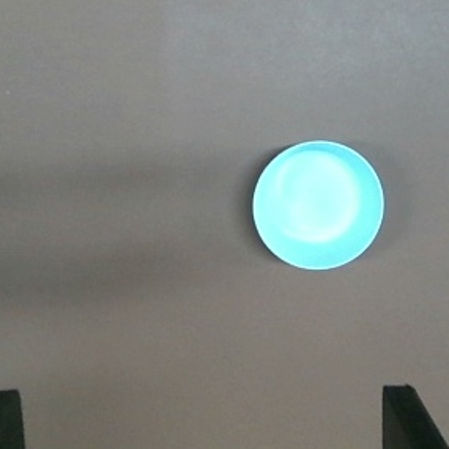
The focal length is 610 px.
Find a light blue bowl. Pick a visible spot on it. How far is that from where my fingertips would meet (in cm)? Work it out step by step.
Where the fingertips would meet: at (203, 397), depth: about 16.4 cm
Light blue bowl: at (319, 196), depth: about 58.4 cm
Ahead = object depth - fingertip depth = 58.4 - 16.4 = 42.0 cm
Right of the fingertips: about 8.3 cm
Down from the fingertips: about -4.0 cm
Distance = sqrt(ahead^2 + right^2 + down^2) = sqrt(42.0^2 + 8.3^2 + (-4.0)^2) = 43.0 cm
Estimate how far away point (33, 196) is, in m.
0.59
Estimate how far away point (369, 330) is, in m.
0.61
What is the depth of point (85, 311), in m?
0.61
